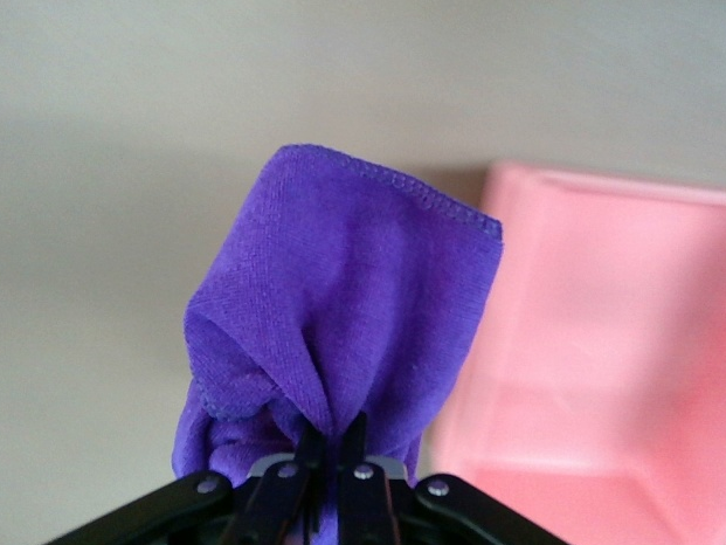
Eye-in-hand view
> If I'm looking through this camera, how far away is pixel (689, 367)?
16.3 inches.
> Now determine: pixel (236, 367) or pixel (693, 504), which is farther from the camera?
Pixel (693, 504).
> For this image, determine the depth of pixel (147, 240).
14.2 inches.
> From the camera's point of view, is pixel (25, 294) or pixel (222, 490) farther away?
Pixel (25, 294).
> Checking: how far is pixel (248, 246) from my camera right now?
6.1 inches.
